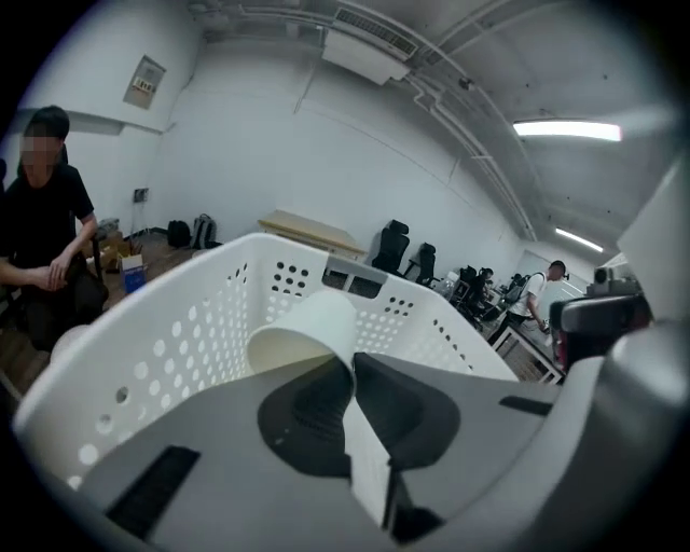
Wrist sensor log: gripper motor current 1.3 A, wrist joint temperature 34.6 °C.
Find the distance between the spot at pixel x=415, y=274 and the camera. In centimeters, please.
300 centimetres

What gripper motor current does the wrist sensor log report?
The reported gripper motor current is 1.3 A.

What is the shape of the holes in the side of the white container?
Round

distance camera the spot at pixel x=459, y=363
In centimeters, please.
15 centimetres

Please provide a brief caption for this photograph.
Gripper holding a white cup at a basket

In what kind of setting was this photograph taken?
An indoor office or workshop

i need the depth for the basket wall at x=204, y=325
In centimeters, please.
10 centimetres

